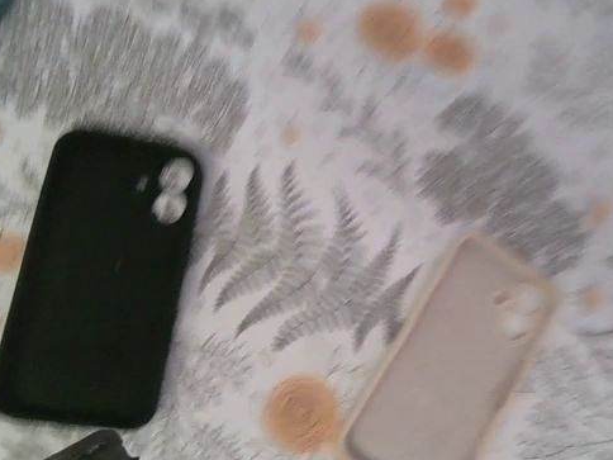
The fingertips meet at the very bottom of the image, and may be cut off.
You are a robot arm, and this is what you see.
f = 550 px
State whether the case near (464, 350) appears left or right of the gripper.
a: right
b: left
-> a
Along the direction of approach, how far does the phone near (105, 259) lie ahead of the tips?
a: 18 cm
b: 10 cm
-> a
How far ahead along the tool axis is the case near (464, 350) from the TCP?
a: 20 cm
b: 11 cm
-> a
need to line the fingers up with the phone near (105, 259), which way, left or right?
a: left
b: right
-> a
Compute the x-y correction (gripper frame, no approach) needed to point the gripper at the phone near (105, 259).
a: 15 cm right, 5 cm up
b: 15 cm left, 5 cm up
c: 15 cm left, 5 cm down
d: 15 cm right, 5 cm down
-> c
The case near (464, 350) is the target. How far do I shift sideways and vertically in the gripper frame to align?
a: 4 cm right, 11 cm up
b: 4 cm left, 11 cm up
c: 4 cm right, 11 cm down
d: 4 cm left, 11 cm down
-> c
